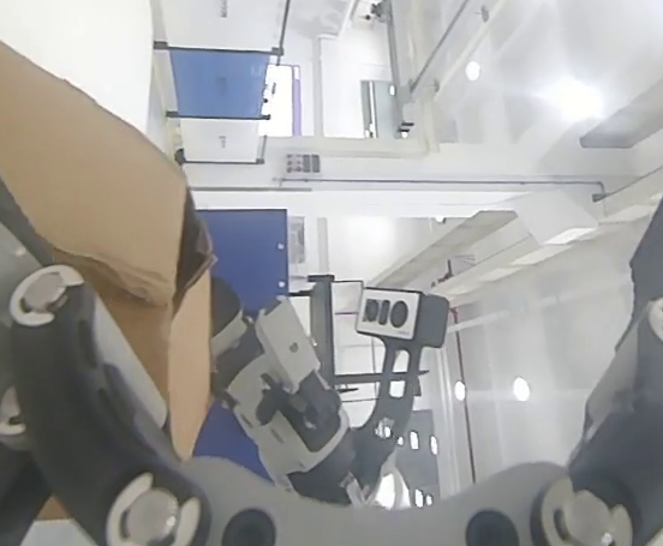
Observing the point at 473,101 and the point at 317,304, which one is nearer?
the point at 317,304

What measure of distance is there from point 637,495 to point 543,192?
6496mm

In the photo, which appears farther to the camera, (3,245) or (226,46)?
(226,46)

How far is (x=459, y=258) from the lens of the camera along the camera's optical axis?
26.053ft

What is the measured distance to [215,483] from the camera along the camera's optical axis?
0.074 metres

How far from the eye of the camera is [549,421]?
23.004 feet

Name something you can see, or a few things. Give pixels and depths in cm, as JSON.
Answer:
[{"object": "carton", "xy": [29, 135], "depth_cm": 15.4}]

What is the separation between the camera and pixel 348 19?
22.036ft

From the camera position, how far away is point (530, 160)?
6145 millimetres

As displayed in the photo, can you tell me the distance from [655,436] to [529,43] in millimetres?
6175

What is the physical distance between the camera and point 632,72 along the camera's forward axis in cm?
462.4

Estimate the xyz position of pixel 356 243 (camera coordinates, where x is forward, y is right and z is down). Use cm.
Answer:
(791.1, 33.5, -40.8)

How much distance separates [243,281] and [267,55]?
423.2 cm

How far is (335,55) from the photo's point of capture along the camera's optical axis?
22.174ft

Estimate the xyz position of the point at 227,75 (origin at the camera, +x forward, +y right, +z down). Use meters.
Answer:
(4.803, -0.908, -1.684)

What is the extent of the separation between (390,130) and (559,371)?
11.244ft

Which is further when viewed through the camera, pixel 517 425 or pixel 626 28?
pixel 517 425

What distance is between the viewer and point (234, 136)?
576.7cm
